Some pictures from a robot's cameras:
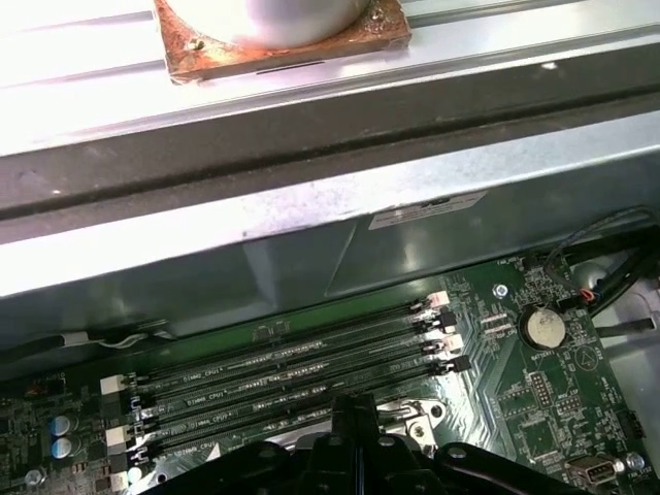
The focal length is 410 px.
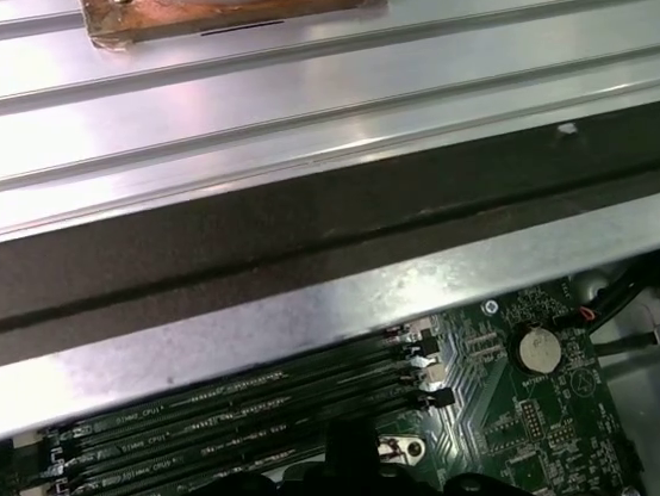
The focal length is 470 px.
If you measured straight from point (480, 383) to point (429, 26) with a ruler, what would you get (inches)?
7.5 inches
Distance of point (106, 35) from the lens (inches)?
8.8 inches
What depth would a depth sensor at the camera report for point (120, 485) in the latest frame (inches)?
6.9 inches
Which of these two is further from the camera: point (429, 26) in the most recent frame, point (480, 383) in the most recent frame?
point (429, 26) in the most recent frame
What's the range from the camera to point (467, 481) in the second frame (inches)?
4.1 inches
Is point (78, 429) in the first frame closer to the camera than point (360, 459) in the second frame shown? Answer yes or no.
no
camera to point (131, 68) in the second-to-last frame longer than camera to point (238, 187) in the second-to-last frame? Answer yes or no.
yes
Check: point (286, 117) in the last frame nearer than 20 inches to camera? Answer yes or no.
yes
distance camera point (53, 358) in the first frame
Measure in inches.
6.4 inches
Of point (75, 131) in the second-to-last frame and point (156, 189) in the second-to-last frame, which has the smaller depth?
point (156, 189) in the second-to-last frame
